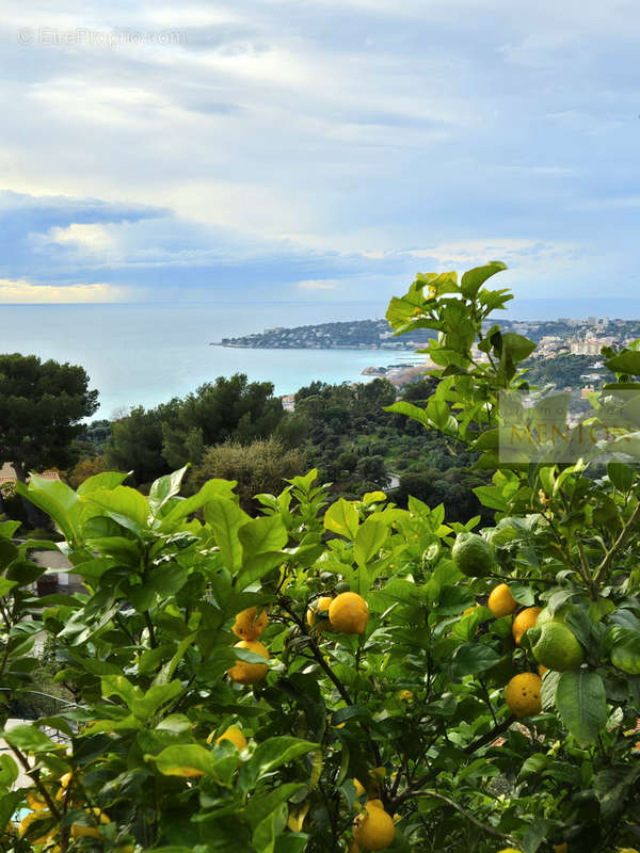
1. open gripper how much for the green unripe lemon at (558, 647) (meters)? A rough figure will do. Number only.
0.06
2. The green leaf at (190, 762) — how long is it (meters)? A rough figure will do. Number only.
0.10
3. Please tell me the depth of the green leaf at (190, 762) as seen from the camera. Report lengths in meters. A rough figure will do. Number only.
0.92
